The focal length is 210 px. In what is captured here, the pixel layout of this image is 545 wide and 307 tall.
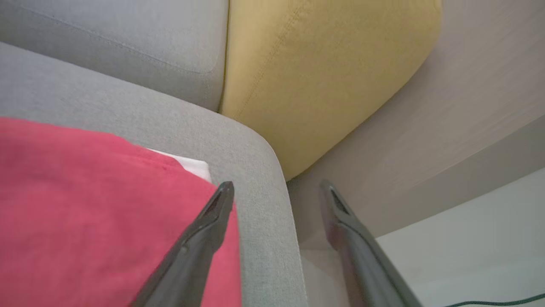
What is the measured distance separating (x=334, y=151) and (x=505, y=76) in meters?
0.34

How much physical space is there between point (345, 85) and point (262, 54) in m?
0.17

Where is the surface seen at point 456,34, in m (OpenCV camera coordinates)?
(0.349, -0.259, 0.379)

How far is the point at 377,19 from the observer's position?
31.5 cm

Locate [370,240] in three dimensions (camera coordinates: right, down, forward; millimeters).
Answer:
(33, 24, 71)

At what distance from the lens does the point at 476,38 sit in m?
0.35

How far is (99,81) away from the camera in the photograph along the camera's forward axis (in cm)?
26.2

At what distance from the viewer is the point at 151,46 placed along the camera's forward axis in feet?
1.23

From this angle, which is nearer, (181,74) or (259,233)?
(259,233)

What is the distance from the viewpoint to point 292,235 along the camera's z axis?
30.1 centimetres

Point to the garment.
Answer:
(93,205)

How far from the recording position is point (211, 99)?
18.51 inches

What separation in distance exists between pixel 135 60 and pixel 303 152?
40.2 centimetres

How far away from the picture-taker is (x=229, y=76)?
0.46m

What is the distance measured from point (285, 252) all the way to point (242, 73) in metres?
0.34

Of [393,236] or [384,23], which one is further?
[393,236]

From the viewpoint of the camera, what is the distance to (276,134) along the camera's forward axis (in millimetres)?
486

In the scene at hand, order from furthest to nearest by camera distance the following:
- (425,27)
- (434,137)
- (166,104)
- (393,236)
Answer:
(393,236) > (434,137) > (425,27) > (166,104)
